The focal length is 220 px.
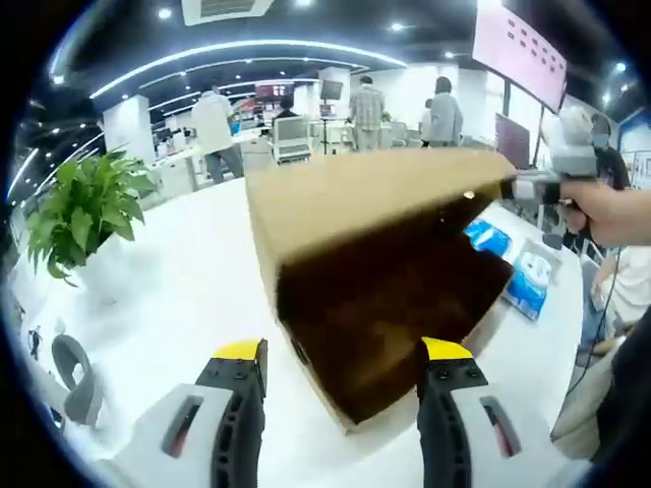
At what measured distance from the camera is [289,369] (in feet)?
0.73

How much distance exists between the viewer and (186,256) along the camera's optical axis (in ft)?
1.30

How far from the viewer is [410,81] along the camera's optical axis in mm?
4018

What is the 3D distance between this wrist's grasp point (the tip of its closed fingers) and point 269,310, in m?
0.20

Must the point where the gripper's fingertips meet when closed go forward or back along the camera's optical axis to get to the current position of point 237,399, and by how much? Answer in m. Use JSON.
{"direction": "back", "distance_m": 0.066}

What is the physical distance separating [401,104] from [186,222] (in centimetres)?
576.2

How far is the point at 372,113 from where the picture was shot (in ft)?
9.54

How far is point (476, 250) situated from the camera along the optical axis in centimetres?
28.6

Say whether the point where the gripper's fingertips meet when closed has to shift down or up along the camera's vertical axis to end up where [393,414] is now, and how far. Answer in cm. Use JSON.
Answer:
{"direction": "down", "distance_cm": 13.1}

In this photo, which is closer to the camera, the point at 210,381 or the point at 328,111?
the point at 210,381

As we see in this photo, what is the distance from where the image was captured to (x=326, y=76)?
5.13 metres

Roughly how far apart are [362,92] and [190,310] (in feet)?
11.62

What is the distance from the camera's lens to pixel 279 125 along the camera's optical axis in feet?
7.14

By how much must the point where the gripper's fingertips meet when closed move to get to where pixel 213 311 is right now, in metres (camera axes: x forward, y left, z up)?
(0.162, 0.194, -0.050)

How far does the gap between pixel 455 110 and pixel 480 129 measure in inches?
94.28

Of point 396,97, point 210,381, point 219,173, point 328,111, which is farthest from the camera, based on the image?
point 396,97

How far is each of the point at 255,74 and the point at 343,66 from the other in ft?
8.76

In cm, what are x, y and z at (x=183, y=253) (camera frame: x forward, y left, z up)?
(40.6, 36.0, -1.3)

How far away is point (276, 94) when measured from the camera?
2.51 metres

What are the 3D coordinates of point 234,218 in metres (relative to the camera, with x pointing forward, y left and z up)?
(0.534, 0.283, 0.081)

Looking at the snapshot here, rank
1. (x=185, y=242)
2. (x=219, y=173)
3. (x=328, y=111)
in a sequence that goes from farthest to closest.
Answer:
(x=328, y=111) → (x=219, y=173) → (x=185, y=242)

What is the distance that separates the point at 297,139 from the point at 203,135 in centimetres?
116.9

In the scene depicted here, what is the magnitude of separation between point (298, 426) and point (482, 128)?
5.12 meters

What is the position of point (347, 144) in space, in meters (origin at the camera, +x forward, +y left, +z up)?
(3.731, -0.175, 1.945)

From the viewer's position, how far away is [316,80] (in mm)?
5089

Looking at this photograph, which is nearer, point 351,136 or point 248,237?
point 248,237

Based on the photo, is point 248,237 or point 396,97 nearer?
point 248,237
